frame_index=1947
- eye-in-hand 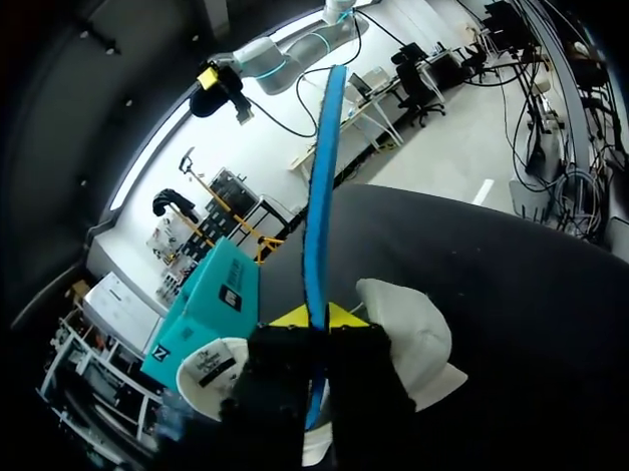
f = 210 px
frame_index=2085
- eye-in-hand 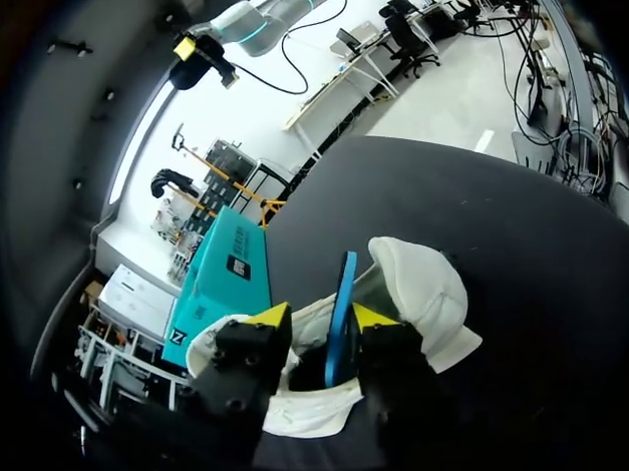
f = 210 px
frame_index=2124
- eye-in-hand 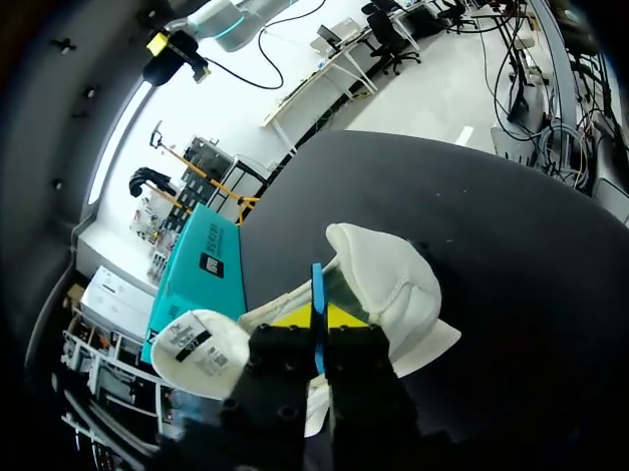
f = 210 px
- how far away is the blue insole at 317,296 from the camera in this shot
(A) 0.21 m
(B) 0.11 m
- (B) 0.11 m
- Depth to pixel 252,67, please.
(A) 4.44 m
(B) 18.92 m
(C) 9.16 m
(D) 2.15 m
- (D) 2.15 m
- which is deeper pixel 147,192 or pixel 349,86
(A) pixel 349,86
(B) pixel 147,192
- (A) pixel 349,86
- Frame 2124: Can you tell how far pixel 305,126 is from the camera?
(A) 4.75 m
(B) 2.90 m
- (B) 2.90 m
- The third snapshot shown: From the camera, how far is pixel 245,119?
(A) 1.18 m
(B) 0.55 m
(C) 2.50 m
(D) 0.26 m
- (C) 2.50 m
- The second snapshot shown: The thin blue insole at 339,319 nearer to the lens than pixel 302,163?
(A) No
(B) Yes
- (B) Yes
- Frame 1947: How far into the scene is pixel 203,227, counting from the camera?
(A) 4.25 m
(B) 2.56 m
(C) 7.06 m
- (B) 2.56 m
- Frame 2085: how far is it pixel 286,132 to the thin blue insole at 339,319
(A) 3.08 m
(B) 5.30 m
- (A) 3.08 m
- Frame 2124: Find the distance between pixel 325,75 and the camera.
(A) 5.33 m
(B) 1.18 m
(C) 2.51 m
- (C) 2.51 m
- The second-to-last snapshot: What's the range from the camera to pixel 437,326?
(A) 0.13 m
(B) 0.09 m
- (B) 0.09 m
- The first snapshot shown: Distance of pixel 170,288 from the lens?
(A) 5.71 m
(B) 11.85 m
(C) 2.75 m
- (C) 2.75 m
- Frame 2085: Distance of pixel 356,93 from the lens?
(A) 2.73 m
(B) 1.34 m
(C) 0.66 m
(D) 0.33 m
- (A) 2.73 m
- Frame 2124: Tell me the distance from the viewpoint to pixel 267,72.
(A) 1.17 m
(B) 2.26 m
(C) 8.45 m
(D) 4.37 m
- (B) 2.26 m
